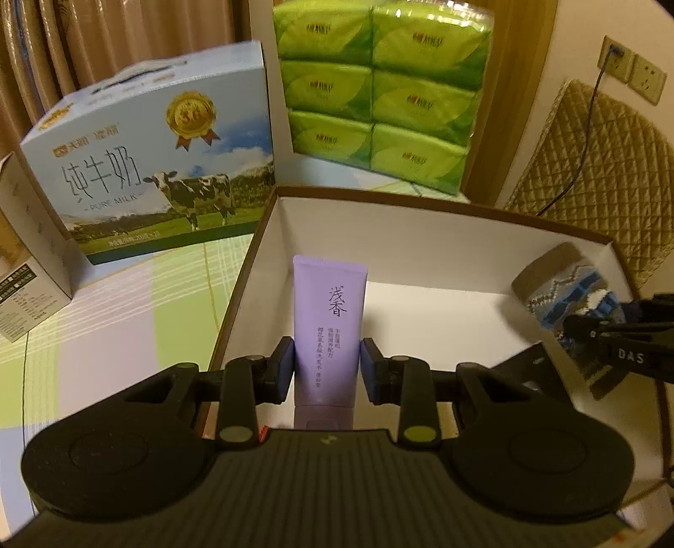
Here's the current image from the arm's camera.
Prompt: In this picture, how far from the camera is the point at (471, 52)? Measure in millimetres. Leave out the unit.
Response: 249

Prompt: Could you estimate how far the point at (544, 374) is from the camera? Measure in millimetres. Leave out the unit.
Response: 214

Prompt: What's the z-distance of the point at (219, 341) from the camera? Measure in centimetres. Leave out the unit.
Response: 17.0

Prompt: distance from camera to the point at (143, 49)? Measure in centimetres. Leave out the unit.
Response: 72.0

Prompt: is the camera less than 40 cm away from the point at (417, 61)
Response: yes

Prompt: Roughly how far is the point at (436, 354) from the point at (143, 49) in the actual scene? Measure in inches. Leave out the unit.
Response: 46.3

